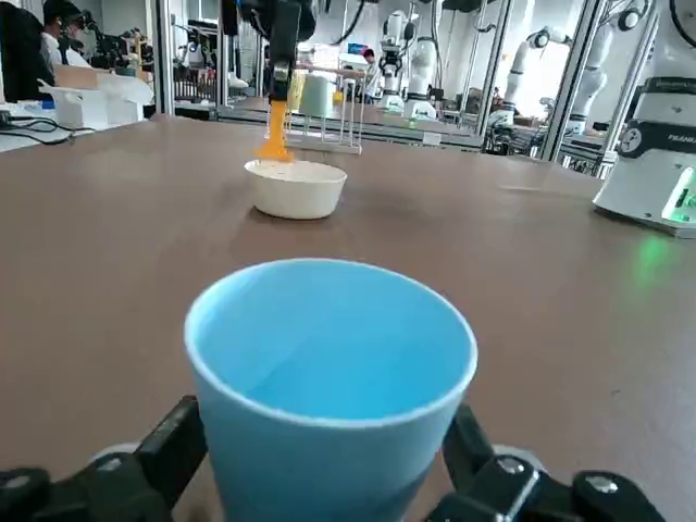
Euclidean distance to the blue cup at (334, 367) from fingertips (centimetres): 1.4
